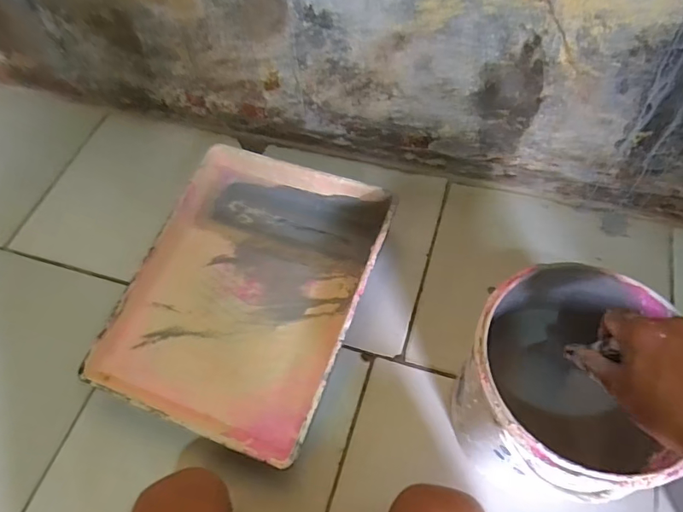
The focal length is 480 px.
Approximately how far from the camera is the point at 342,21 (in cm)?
59.1

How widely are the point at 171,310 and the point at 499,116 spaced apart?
49.9 centimetres

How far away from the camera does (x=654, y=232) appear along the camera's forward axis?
671mm

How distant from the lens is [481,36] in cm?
54.6

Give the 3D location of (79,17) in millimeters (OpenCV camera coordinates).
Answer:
(-400, -365, 733)

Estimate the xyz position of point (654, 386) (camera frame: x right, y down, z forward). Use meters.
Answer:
(0.204, 0.085, 0.312)

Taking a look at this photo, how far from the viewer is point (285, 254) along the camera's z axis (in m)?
0.67

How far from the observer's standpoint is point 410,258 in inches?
26.28

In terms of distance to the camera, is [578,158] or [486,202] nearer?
[578,158]

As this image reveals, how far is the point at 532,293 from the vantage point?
0.49m

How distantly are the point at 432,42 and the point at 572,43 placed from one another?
0.15 m

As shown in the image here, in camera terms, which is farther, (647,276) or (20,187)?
(20,187)

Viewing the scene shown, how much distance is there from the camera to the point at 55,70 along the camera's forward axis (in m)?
0.87

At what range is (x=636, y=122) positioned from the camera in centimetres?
57.2

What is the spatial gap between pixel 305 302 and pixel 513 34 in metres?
0.40

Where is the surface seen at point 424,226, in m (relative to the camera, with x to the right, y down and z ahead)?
(0.121, -0.043, 0.695)

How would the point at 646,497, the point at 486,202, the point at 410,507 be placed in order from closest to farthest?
the point at 410,507, the point at 646,497, the point at 486,202

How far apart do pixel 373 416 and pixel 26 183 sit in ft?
2.83

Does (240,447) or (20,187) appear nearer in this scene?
(240,447)

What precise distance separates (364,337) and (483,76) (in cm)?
35.7

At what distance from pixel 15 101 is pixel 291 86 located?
2.100ft

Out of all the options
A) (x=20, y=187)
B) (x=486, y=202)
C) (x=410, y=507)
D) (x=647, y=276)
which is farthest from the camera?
(x=20, y=187)

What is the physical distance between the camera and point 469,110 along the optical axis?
0.64 meters
